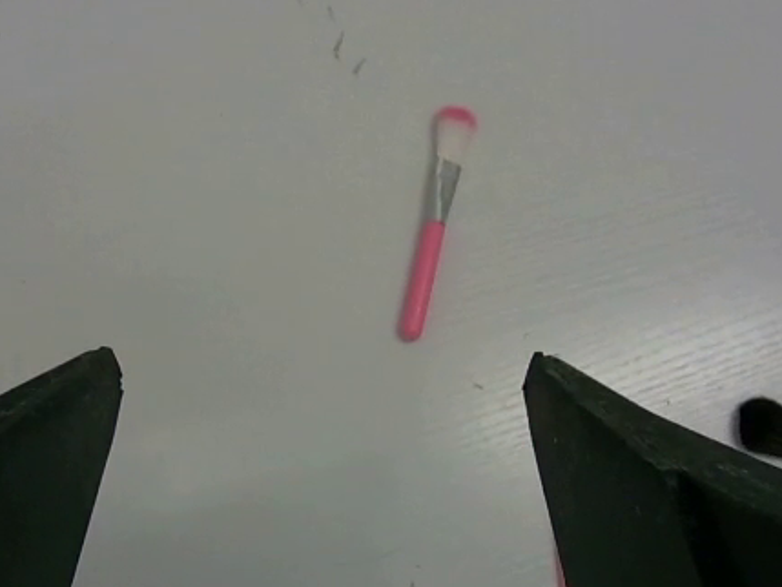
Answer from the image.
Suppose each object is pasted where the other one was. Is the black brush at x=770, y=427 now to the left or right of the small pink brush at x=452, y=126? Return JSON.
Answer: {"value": "left"}
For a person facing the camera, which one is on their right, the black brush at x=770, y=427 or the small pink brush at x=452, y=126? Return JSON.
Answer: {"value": "the small pink brush"}
